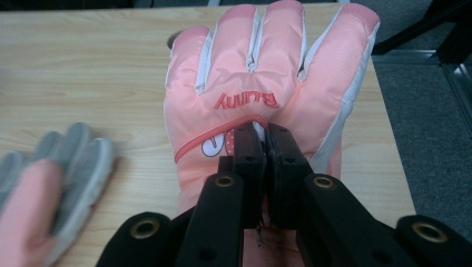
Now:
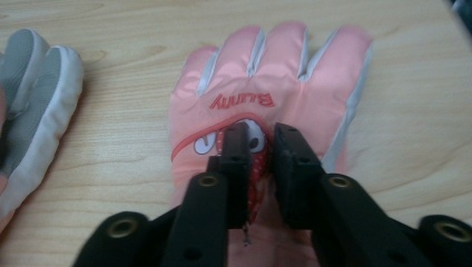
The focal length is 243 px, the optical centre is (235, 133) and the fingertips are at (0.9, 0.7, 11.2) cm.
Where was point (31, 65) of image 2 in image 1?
[80, 150]
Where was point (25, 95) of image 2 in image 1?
[73, 173]
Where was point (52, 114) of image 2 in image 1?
[90, 191]
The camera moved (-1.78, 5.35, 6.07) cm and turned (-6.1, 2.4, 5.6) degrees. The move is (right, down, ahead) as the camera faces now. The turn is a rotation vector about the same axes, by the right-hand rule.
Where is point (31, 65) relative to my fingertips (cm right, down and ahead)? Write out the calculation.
Match in image 1: (80, 150)
Lens distortion: small
Without the rotation = (80, 150) rotated by (6.1, -2.4, -5.6) degrees = (67, 140)
Parallax in y = 140 - 65 = 75 px
Pixels from centre = 140 - 133 = 7 px
Depth = (focal length · move down - pixels from centre · move ahead) / parallax = (243 · 5.35 - 7 · 6.07) / 75 = (1300.05 - 42.49) / 75 = 1257.56 / 75 = 16.8 cm
Right of the camera ≈ -14.3 cm
Down from the camera ≈ -4.8 cm
From the fingertips = (right, down, depth) - fingertips = (-14.3, -4.8, 16.8) - (0.9, 0.7, 11.2) = (-15.2, -5.5, 5.6) cm
If I closed now, would that point be between the fingertips? no
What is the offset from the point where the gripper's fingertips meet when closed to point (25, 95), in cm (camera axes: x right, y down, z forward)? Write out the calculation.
Match in image 1: (73, 173)
Lens distortion: small
Without the rotation = (73, 173) rotated by (6.1, -2.4, -5.6) degrees = (64, 164)
Parallax in y = 164 - 95 = 69 px
Pixels from centre = 164 - 133 = 31 px
Depth = (focal length · move down - pixels from centre · move ahead) / parallax = (243 · 5.35 - 31 · 6.07) / 69 = (1300.05 - 188.17) / 69 = 1111.88 / 69 = 16.1 cm
Right of the camera ≈ -14.1 cm
Down from the camera ≈ -2.6 cm
From the fingertips = (right, down, depth) - fingertips = (-14.1, -2.6, 16.1) - (0.9, 0.7, 11.2) = (-15.0, -3.3, 4.9) cm
If I closed now, would that point be between the fingertips? no
